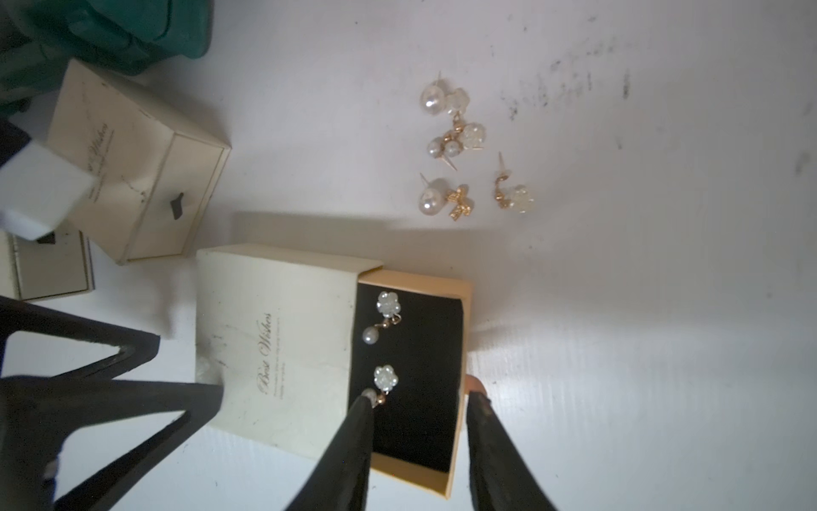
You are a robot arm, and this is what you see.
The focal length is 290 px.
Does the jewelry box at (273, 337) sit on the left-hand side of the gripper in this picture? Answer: yes
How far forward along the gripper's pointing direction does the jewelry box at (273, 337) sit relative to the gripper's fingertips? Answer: 1.9in along the approach axis.
